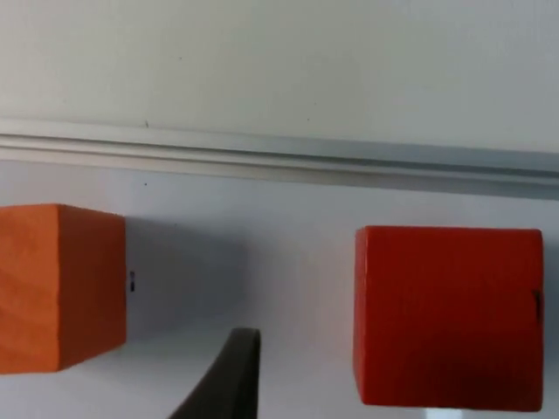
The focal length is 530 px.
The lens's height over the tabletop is 20.4 cm.
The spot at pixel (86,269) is 3.4 cm above the tabletop.
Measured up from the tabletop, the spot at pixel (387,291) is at 5.2 cm.
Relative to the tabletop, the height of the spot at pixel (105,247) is 1.9 cm.
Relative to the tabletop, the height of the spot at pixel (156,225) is 0.0 cm.
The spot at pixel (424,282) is 5.3 cm above the tabletop.
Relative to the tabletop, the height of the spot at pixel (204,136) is 0.0 cm.
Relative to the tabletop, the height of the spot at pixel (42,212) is 5.2 cm.
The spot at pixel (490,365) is 5.2 cm above the tabletop.
